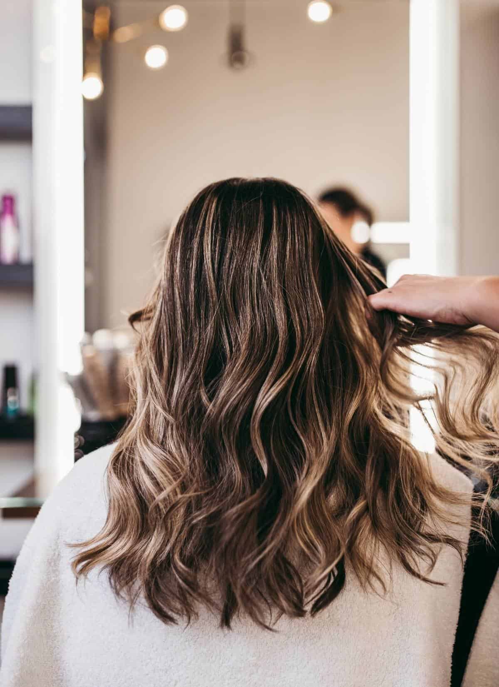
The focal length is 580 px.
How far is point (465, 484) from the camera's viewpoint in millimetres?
706

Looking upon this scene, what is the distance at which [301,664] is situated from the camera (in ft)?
2.06

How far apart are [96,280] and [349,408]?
1420 millimetres

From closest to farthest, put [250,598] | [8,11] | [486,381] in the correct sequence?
[250,598] < [486,381] < [8,11]

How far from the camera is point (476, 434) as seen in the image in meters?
0.80

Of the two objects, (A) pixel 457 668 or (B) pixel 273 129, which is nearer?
(A) pixel 457 668

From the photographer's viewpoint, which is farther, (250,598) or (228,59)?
(228,59)

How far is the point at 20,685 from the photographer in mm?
674

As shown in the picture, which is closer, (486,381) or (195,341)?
(195,341)

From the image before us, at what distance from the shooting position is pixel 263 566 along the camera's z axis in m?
0.62

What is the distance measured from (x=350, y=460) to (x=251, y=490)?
0.38 ft

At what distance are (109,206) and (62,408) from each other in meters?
0.68

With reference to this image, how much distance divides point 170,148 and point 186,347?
1469 mm

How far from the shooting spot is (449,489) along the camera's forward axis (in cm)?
70

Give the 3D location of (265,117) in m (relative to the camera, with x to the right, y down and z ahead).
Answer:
(0.05, -0.77, 1.96)

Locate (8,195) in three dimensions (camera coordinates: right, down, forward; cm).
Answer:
(-74, -46, 177)

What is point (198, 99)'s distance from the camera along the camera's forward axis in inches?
77.3

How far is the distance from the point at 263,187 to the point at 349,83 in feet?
4.85

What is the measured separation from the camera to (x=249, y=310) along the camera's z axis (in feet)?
2.14

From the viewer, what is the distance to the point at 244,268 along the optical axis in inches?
25.8

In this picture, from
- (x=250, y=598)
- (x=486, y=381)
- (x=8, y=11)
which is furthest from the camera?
(x=8, y=11)

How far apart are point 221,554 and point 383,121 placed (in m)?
1.70

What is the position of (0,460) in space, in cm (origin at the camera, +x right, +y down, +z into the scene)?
(-82, 39, 190)
